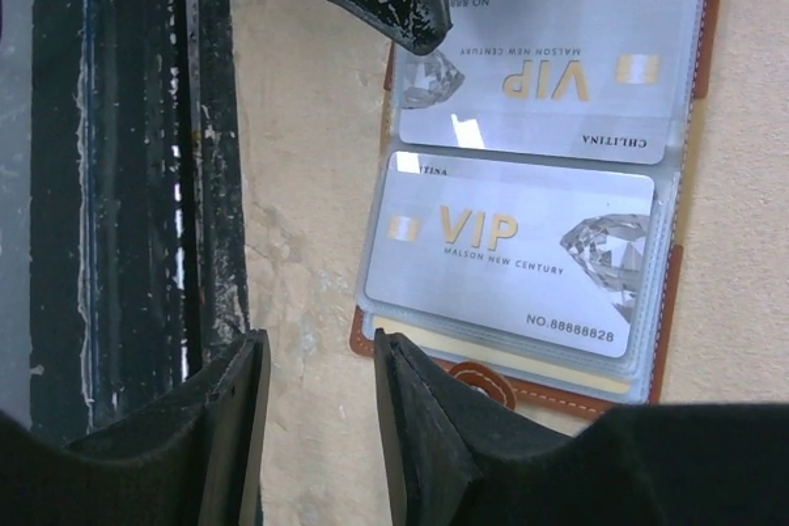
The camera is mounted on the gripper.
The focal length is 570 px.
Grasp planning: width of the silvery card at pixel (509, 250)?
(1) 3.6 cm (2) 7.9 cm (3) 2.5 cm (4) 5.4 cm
4
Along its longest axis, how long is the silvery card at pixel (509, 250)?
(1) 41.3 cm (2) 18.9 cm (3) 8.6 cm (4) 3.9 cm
3
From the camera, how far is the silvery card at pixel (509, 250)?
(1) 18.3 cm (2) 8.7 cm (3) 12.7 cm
1
